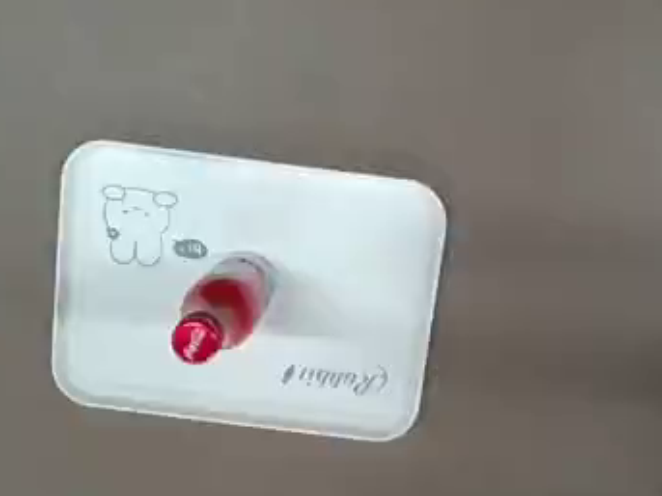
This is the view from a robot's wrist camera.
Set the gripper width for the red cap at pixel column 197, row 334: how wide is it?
Probably around 0.030 meters.
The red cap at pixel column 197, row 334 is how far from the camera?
0.438 meters, roughly.
